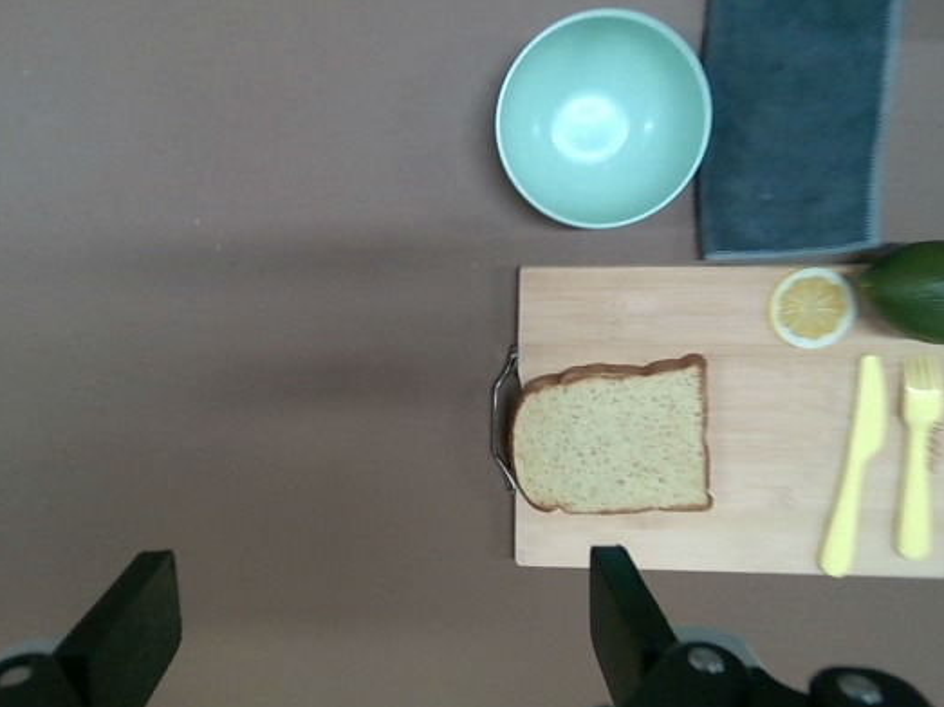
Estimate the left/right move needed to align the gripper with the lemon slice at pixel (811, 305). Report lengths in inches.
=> 11.0 right
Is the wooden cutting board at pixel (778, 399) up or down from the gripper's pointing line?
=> down
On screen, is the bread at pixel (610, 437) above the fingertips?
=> yes
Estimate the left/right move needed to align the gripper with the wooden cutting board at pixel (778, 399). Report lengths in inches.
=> 10.5 right
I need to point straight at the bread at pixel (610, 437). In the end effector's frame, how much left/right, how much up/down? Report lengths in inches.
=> 5.6 right; 2.9 down
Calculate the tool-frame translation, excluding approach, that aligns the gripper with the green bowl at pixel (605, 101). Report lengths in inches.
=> 5.1 right; 6.3 up
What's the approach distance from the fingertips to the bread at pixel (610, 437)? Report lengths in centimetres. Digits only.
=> 32.9
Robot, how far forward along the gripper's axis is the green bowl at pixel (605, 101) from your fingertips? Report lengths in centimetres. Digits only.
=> 32.5
